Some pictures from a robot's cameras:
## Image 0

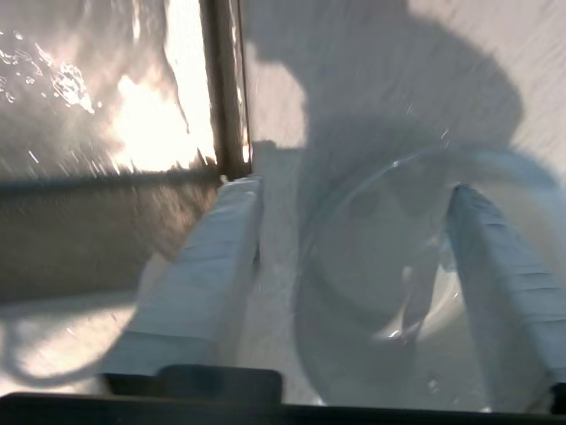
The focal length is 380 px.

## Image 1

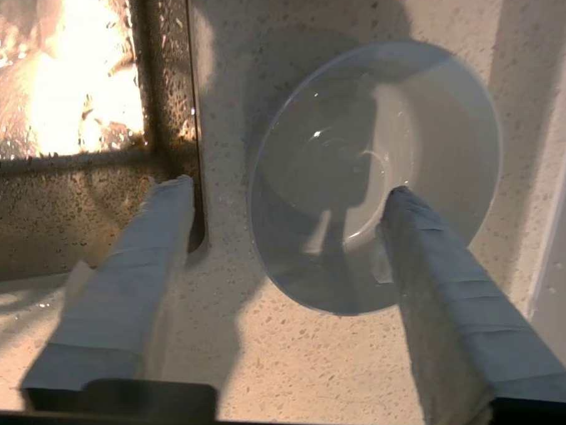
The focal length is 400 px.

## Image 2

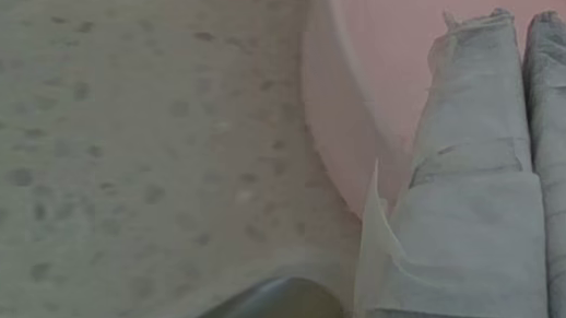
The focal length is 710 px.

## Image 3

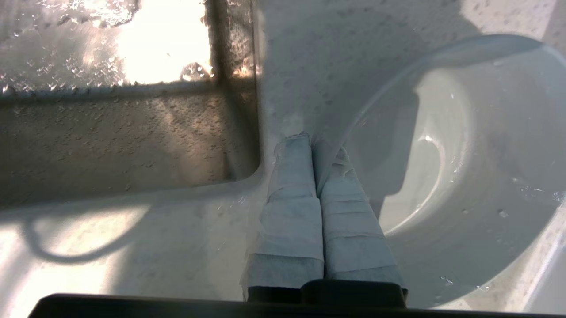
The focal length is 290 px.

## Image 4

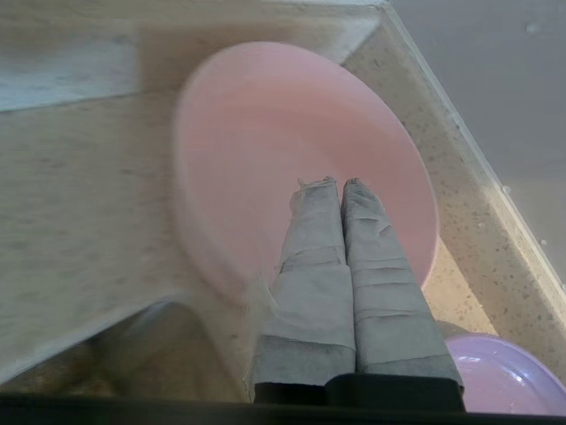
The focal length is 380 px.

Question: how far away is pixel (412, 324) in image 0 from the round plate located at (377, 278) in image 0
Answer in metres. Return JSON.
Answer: {"estimate_m": 0.037}

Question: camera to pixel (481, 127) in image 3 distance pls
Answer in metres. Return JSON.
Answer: {"estimate_m": 0.164}

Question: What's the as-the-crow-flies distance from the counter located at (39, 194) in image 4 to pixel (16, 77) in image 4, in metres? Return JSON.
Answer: {"estimate_m": 0.043}

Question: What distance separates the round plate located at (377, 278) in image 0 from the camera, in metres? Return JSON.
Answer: {"estimate_m": 0.200}

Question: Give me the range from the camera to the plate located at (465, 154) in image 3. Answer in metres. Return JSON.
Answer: {"estimate_m": 0.175}

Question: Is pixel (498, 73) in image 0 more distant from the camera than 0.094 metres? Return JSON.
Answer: {"estimate": true}

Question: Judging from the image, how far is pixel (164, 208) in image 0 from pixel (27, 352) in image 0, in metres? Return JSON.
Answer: {"estimate_m": 0.091}

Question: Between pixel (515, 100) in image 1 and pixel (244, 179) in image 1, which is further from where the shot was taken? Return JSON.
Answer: {"estimate": "pixel (515, 100) in image 1"}

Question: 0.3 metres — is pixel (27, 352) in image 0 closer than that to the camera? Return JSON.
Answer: {"estimate": true}

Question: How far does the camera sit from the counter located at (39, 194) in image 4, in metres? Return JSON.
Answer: {"estimate_m": 0.150}

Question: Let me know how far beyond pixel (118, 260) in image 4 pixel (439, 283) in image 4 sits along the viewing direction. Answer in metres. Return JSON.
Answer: {"estimate_m": 0.091}

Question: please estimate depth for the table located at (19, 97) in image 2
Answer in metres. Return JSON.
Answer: {"estimate_m": 0.157}

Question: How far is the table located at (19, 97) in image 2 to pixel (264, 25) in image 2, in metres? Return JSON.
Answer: {"estimate_m": 0.056}

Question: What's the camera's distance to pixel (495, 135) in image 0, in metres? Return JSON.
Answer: {"estimate_m": 0.190}

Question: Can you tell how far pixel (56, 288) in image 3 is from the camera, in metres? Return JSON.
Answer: {"estimate_m": 0.164}

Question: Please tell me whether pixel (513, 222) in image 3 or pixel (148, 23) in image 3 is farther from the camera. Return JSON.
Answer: {"estimate": "pixel (513, 222) in image 3"}

